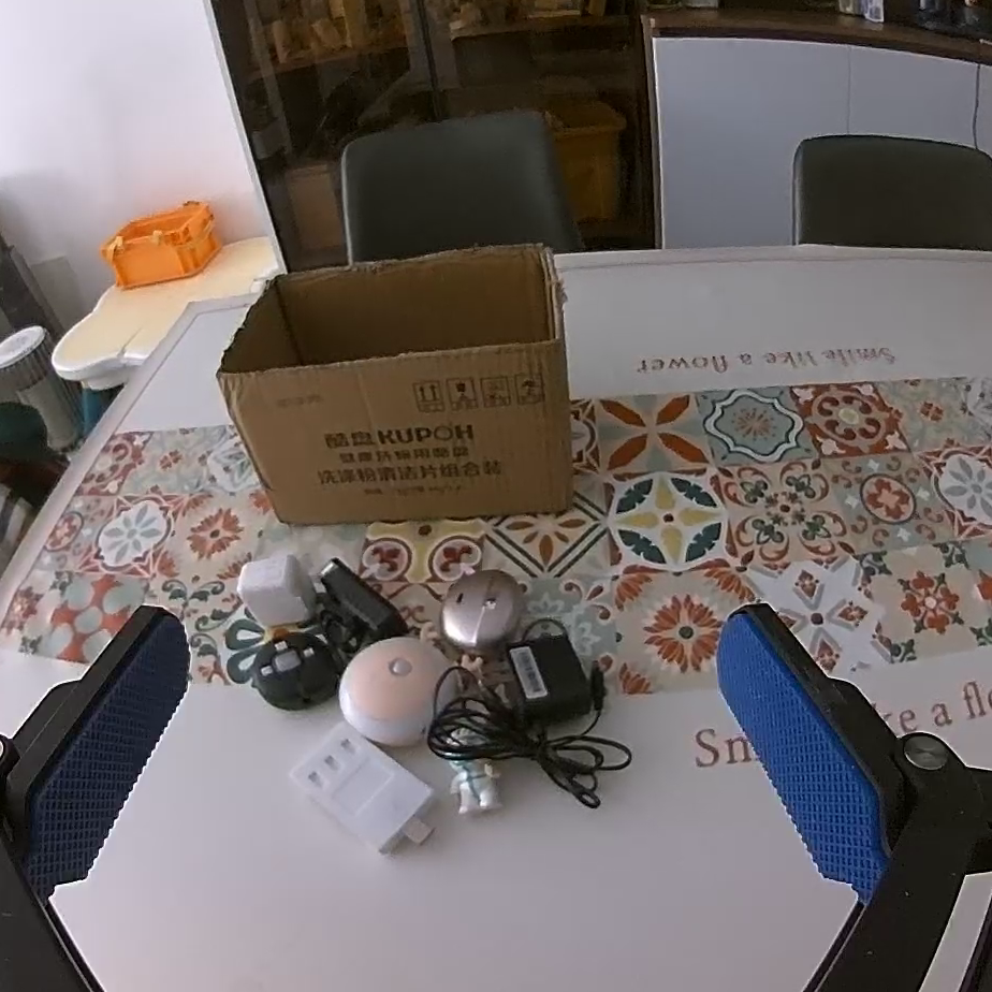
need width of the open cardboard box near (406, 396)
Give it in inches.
~9.1 in
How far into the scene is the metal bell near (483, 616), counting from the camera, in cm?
~39.5 cm
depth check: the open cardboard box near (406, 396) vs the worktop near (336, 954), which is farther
The open cardboard box
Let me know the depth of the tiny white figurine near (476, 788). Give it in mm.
~320 mm
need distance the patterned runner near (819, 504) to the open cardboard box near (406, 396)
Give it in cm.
~31.7 cm
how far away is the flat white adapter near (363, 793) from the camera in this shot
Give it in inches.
~12.8 in
